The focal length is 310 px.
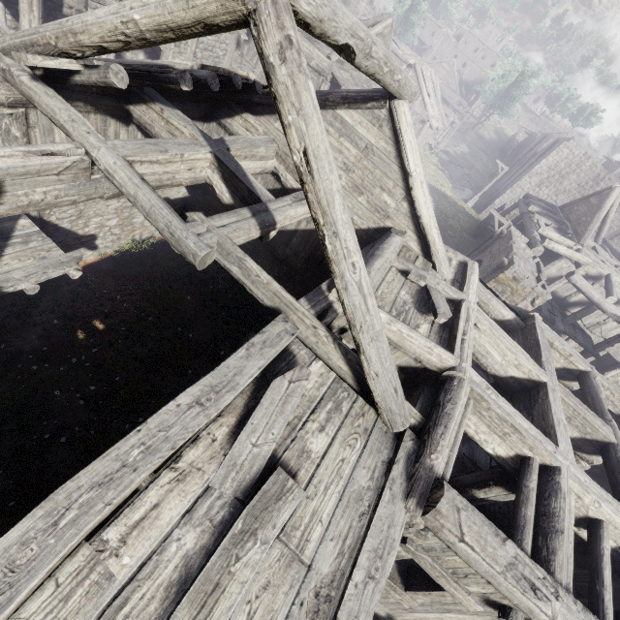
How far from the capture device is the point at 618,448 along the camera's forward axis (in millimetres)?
6570

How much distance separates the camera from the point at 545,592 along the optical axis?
362 centimetres

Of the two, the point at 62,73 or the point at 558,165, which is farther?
the point at 558,165

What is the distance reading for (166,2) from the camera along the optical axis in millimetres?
3275

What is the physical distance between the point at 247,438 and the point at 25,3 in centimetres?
1456

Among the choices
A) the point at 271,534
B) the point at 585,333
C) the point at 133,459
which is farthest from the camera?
the point at 585,333

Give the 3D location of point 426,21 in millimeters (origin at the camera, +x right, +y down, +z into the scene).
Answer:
(21476, -53021, 57031)

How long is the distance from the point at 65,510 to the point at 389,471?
11.0 ft

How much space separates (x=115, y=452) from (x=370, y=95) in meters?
7.90

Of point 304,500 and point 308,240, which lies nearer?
point 304,500

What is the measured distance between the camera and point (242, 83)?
7.07m

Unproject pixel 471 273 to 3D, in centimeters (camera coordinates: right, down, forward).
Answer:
(414, -93, 796)

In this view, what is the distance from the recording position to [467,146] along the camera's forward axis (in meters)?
51.8

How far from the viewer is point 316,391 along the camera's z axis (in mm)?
4227

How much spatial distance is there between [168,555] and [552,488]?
5.54 m

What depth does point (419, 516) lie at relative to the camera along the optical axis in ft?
12.1

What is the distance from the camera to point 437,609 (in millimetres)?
4691

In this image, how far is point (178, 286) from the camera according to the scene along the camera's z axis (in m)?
10.5

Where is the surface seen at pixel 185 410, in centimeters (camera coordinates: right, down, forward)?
(-126, 102, 314)

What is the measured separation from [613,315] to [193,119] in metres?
21.8

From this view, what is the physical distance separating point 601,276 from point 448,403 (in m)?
20.0

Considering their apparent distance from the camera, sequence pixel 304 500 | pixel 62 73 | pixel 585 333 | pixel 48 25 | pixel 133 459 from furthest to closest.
pixel 585 333
pixel 62 73
pixel 48 25
pixel 304 500
pixel 133 459

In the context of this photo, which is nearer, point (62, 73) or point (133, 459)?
point (133, 459)
